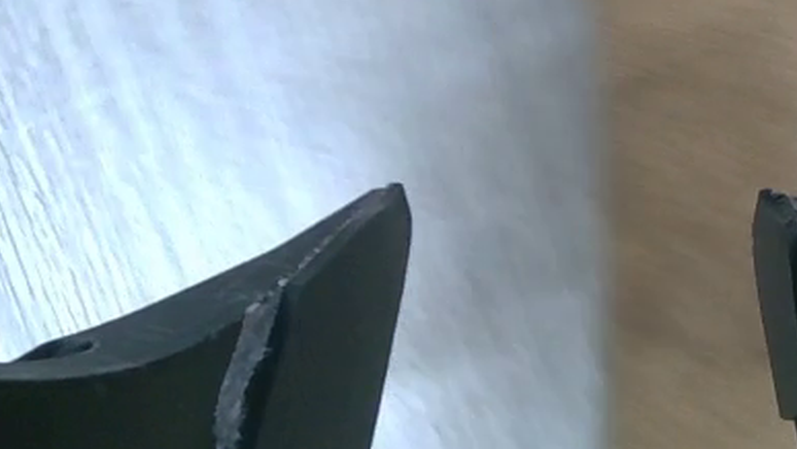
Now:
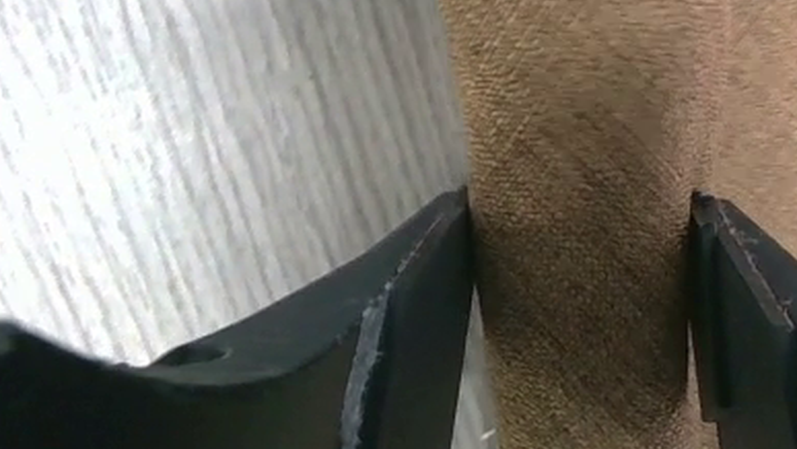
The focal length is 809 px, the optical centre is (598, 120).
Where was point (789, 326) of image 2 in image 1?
on the gripper
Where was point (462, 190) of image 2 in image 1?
moved
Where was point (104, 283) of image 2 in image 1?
hidden
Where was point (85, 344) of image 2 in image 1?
hidden
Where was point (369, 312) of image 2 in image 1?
on the gripper
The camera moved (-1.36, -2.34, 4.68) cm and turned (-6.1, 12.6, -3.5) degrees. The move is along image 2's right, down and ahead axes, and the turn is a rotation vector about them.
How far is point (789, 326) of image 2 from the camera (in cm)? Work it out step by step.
Match in image 1: it moves with the camera, so can't triangulate
Depth by eye: about 8.5 cm
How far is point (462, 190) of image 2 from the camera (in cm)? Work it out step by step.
Match in image 1: it moved, so can't triangulate
Depth by eye: about 14.5 cm
